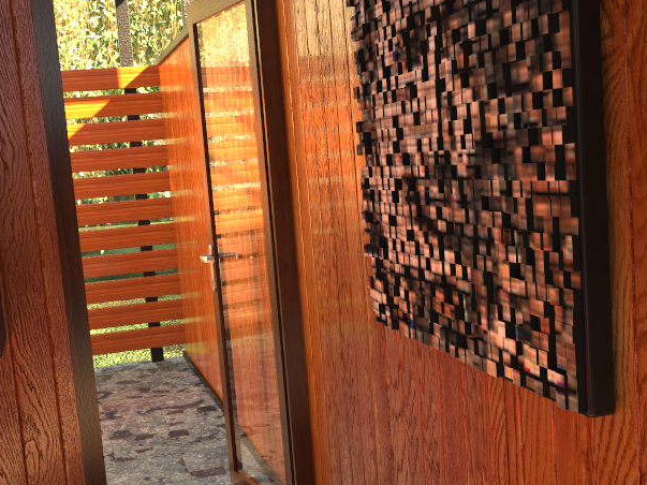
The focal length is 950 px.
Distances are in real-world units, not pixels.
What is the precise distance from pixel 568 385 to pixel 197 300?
4.30 meters

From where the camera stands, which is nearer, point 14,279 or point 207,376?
point 14,279

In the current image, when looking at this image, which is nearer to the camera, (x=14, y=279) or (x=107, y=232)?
(x=14, y=279)

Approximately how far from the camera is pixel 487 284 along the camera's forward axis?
159 cm

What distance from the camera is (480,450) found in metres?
1.84

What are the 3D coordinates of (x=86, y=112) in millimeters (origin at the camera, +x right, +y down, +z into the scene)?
(-1507, -827, 6041)

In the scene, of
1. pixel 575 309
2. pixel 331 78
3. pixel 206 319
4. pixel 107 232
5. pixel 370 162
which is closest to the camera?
pixel 575 309

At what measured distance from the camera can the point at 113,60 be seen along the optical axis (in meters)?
10.2

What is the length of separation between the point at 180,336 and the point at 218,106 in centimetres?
307

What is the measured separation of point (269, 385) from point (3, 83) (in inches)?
53.2

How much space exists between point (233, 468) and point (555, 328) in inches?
103

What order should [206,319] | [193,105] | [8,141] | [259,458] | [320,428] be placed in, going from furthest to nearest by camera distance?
1. [206,319]
2. [193,105]
3. [259,458]
4. [320,428]
5. [8,141]

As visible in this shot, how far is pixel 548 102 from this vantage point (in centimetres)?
133

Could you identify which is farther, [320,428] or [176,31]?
[176,31]

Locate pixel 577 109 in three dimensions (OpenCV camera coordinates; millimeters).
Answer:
(342, -178, 1298)

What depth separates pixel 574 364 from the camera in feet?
4.40

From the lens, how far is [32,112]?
2.87 meters

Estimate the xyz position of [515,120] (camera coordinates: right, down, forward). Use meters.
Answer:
(0.29, -0.18, 1.45)

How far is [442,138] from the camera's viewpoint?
5.70 ft

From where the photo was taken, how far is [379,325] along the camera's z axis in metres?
2.36

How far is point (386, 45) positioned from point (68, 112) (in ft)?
14.6

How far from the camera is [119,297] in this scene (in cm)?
618

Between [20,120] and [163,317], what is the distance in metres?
3.51
